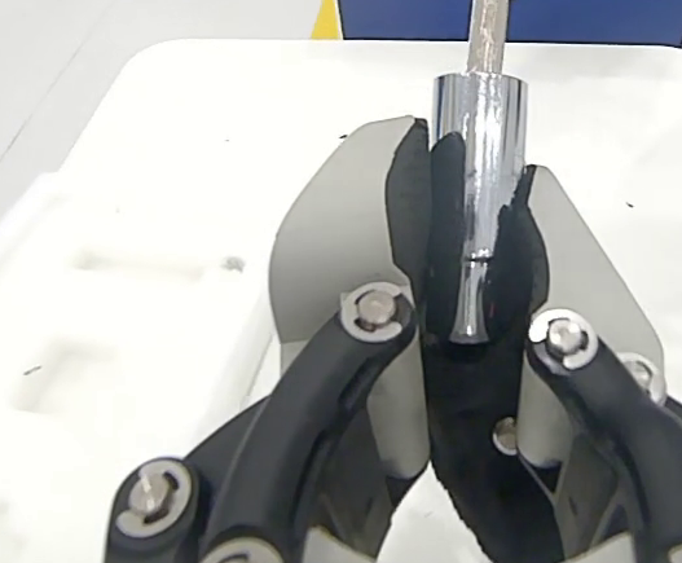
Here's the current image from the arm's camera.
z offset point (174, 205) from point (588, 320): 39.1 centimeters.
estimated depth of point (592, 111): 53.0 centimeters.
Euclidean point (174, 205)–point (588, 320): 42.4 centimeters.
point (89, 432) distance to camera: 38.5 centimeters.
depth to point (307, 23): 169.6 centimeters.
camera depth of point (143, 22): 177.2 centimeters.
